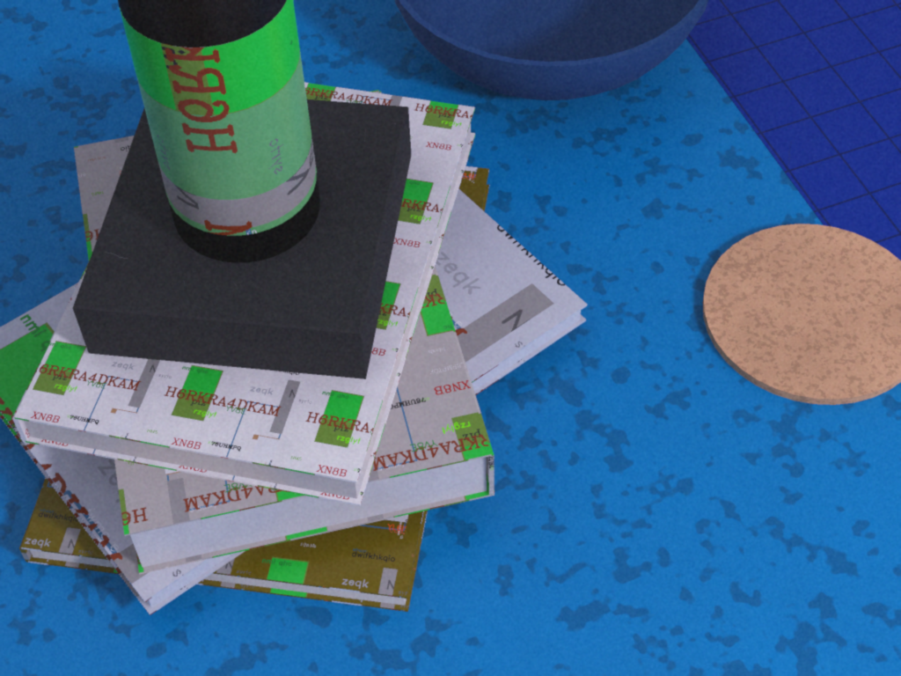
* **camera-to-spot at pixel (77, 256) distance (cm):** 68
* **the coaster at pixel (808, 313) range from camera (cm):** 64
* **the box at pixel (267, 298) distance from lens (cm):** 54
